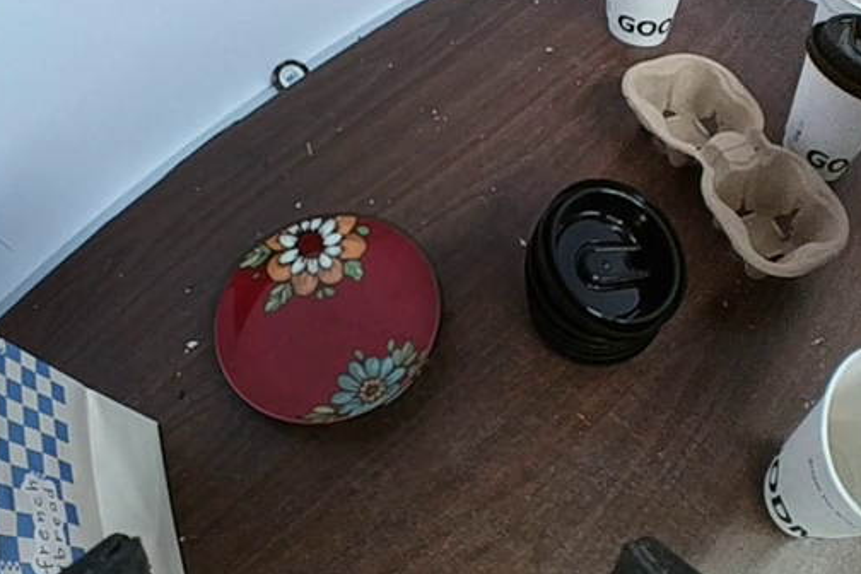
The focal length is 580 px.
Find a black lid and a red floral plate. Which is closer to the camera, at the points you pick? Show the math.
Black lid: at (856, 53), depth ≈ 28.3 cm
Red floral plate: at (328, 315), depth ≈ 39.1 cm
Compare the depths: 28.3 < 39.1
Answer: black lid
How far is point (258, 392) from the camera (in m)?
0.36
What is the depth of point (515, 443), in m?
0.33
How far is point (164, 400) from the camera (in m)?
0.39
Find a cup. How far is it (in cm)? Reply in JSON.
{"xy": [836, 480], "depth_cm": 18.0}
